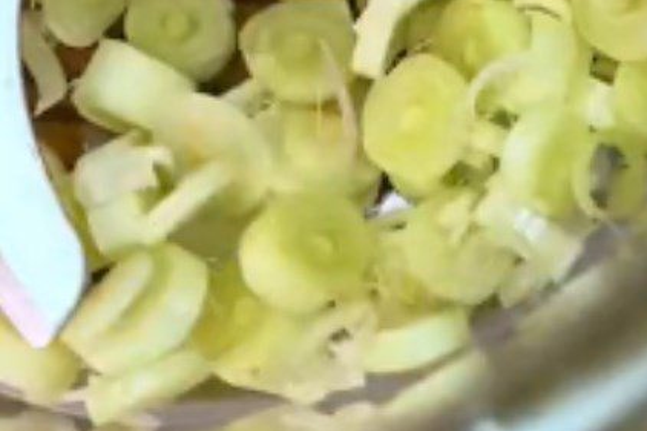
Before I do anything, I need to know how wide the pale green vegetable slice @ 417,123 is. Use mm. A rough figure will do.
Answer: 12
